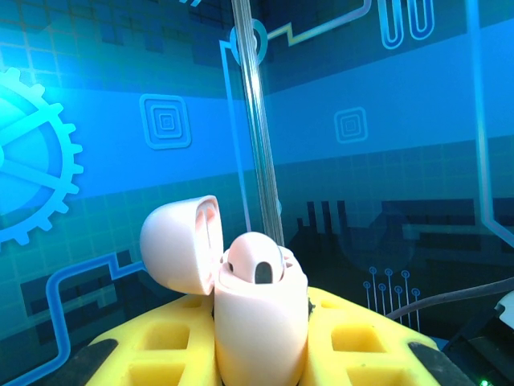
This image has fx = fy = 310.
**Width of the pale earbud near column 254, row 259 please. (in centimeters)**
1.3

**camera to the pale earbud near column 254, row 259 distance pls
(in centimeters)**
6.7

